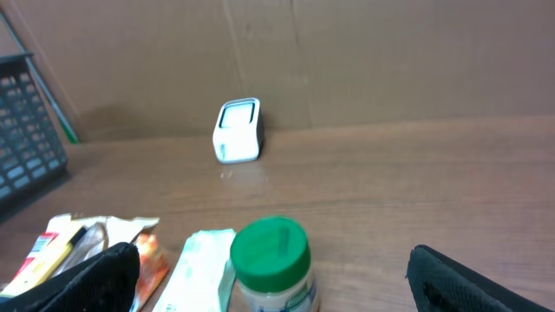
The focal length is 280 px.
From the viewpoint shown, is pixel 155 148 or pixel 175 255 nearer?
pixel 175 255

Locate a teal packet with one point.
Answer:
(201, 269)

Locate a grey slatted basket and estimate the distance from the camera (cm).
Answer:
(26, 130), 56.8 cm

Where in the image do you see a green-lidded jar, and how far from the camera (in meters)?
[271,259], 0.218 meters

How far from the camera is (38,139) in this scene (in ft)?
1.94

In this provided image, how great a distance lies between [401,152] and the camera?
474 millimetres

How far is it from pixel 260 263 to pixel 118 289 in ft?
0.47

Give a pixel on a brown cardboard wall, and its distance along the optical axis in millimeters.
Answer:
(347,60), 552 millimeters

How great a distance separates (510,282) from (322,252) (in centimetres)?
17.1

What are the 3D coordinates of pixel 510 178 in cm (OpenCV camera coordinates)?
(30.6, 3.1, 36.2)

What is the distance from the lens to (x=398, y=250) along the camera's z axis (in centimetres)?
30.1

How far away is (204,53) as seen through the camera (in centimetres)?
64.3

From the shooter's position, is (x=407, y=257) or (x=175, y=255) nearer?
(x=407, y=257)

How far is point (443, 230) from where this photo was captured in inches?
12.23

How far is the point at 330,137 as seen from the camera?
0.58m

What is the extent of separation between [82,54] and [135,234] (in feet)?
2.08

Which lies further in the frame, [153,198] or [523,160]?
[153,198]

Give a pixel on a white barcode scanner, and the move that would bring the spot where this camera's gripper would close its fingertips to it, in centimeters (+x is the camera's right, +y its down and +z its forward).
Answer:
(237, 131), offset (-7.3, -8.0, 45.0)

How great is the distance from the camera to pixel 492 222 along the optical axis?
0.31 metres

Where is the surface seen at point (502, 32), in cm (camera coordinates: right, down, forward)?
(37.3, -20.1, 45.6)

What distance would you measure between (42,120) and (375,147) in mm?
688

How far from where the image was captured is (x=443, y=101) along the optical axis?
535 mm
